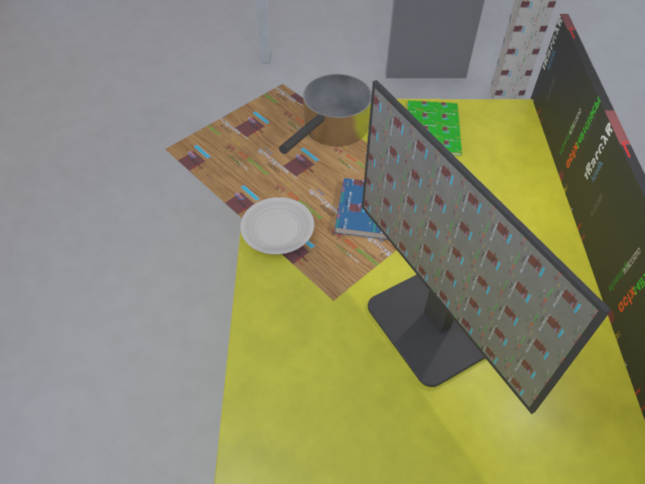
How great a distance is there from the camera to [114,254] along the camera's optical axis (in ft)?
6.72

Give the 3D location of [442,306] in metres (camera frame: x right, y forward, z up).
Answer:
(0.221, 1.087, -0.118)

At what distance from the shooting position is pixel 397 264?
1.25 metres

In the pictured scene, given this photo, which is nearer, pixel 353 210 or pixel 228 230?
pixel 353 210

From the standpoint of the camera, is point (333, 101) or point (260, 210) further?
point (333, 101)

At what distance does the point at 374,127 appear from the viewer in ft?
3.35

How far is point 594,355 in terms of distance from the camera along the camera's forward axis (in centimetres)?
112.4

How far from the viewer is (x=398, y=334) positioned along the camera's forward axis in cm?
113.8

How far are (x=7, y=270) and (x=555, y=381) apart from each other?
182.4 cm

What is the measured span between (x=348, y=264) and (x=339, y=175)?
0.26 metres

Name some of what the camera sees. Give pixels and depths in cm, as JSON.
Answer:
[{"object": "pot", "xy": [334, 103], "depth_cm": 156.9}, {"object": "plate", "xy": [276, 225], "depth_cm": 131.0}]

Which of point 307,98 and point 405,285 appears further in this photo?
point 307,98

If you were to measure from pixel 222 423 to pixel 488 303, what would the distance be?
1.651ft

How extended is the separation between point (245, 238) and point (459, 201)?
0.54 metres

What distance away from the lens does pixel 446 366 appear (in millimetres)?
1097

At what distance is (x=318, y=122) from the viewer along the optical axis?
138.9cm

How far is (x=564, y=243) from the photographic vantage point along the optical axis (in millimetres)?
1290

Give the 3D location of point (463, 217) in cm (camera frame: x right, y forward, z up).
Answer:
(21.2, 88.4, 3.7)
